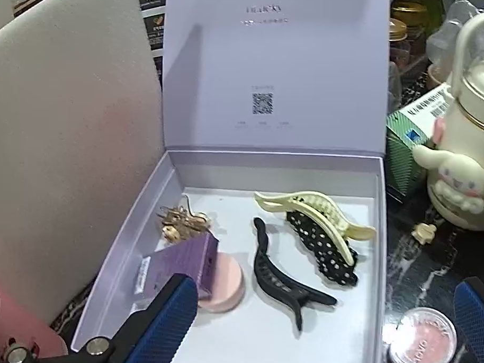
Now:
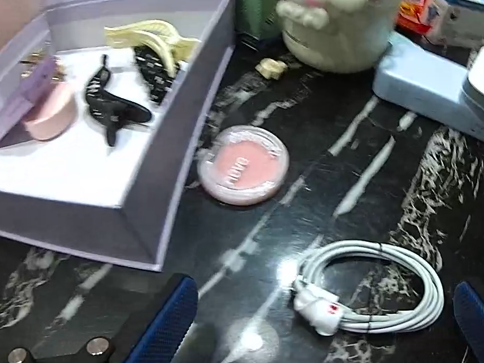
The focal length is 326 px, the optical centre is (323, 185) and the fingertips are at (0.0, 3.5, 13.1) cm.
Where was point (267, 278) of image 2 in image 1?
out of view
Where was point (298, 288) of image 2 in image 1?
out of view
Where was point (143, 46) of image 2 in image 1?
[302, 215]
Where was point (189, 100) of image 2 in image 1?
[375, 293]
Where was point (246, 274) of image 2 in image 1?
out of view
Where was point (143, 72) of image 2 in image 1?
[304, 240]
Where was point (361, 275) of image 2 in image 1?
out of view
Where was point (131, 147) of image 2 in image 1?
[321, 329]
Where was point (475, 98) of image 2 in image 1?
out of view
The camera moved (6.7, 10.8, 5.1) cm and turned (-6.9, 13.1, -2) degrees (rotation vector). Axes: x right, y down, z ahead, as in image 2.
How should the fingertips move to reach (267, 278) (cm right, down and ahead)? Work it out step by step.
Match in image 1: out of view, so can't triangulate
Depth by eye ≈ 16.2 cm
Right of the camera ≈ -2.9 cm
Down from the camera ≈ 4.8 cm
From the fingertips = (right, down, depth) - fingertips = (-2.9, 4.8, 16.2) - (0.0, 3.5, 13.1) = (-2.9, 1.3, 3.1) cm
Would closing now pinch that exact spot? no
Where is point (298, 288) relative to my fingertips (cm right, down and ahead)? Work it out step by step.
Match in image 1: out of view, so can't triangulate
Depth by eye ≈ 14.5 cm
Right of the camera ≈ -1.1 cm
Down from the camera ≈ 4.8 cm
From the fingertips = (right, down, depth) - fingertips = (-1.1, 4.8, 14.5) - (0.0, 3.5, 13.1) = (-1.1, 1.3, 1.4) cm
Would closing now pinch that exact spot? maybe
